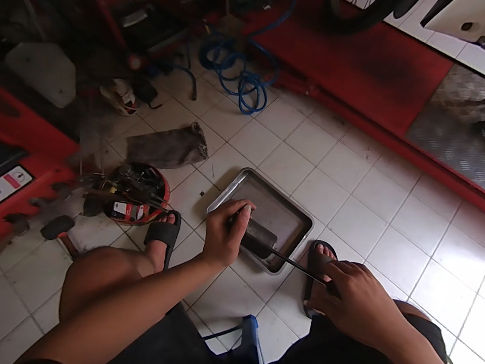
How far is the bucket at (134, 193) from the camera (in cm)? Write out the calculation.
Edge pixels: (101, 187), (169, 187)
Actual span ≈ 27.9 cm
Apparent span = 169 − 101 = 68 px
Focal length ≈ 210 px
Distance = focal length × actual span / apparent span = 210 × 27.9 / 68 = 86.2 cm
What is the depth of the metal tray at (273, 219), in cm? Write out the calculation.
Edge pixels: (224, 189), (297, 250)
Actual span ≈ 39.9 cm
Apparent span = √((297 − 224)² + (250 − 189)²) = 95 px
Distance = focal length × actual span / apparent span = 210 × 39.9 / 95 = 88.2 cm
